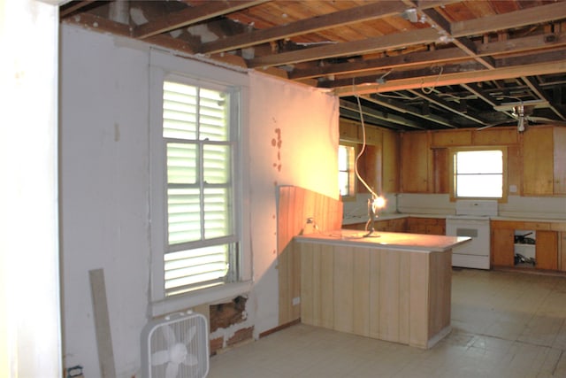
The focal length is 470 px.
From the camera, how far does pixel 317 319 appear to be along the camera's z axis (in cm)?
445

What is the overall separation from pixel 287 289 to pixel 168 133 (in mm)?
1907

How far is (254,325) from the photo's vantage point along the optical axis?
404cm

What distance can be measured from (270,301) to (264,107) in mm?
1717

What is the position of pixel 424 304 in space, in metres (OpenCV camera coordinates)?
(1.15, 0.94, 3.83)

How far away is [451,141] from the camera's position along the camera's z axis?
816 centimetres

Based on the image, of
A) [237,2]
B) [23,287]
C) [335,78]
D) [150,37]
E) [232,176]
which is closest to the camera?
[23,287]

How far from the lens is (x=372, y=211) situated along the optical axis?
456cm

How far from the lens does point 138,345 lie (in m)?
3.14

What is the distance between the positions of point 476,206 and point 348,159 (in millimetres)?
2298

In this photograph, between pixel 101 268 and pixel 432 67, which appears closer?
pixel 101 268

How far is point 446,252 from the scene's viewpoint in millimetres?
4180

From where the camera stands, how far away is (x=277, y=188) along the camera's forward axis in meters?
4.29

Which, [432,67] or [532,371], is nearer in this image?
[532,371]

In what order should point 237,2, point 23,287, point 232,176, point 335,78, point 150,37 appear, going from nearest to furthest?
point 23,287 < point 237,2 < point 150,37 < point 232,176 < point 335,78

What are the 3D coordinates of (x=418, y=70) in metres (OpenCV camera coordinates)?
(1.22, -1.06, 4.26)

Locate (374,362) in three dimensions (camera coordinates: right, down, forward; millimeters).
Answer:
(686, 1300, 3557)

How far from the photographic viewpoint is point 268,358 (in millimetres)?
3654

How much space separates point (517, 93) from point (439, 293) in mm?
3159

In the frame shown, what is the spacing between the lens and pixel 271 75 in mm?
4227

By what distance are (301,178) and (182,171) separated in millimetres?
1451

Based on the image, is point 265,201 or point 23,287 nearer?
point 23,287

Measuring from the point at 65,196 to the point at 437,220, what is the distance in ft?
21.3
